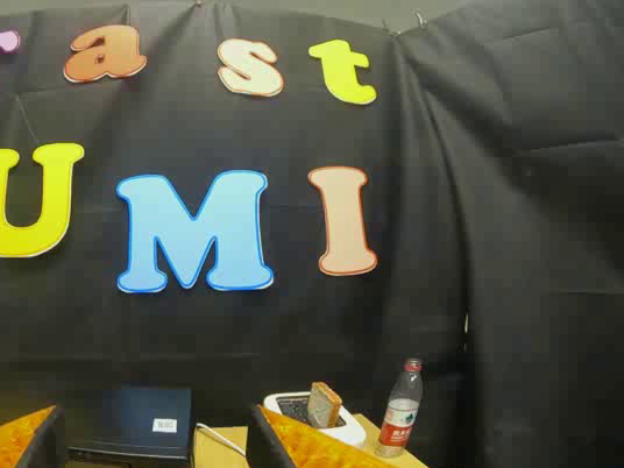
Find the depth of the white toaster at 317,417. Use centimeters.
Answer:
51.7cm
Which sits further from the lens, the surface at 101,41 or the surface at 233,9?
Answer:
the surface at 233,9
How far is the surface at 75,218 from me, looking through this camera? Use centimeters.
Answer:
71.0cm
Compare the depth of the surface at 151,385 and the surface at 14,454; which is closer to the camera?
Answer:
the surface at 14,454
Tell me the distance from the camera to the surface at 335,96. Use centimeters.
Answer:
97.4cm
What is the depth value of the surface at 236,108? Use centimeters.
Answer:
88.5cm
